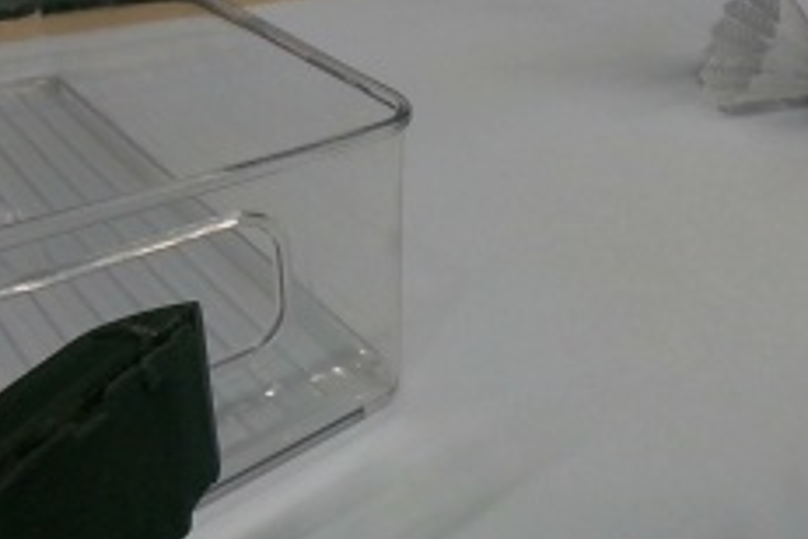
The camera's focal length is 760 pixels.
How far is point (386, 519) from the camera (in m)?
0.17
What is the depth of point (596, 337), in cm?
22.9
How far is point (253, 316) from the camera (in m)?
0.16
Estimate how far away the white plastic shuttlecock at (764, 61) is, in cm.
38.0
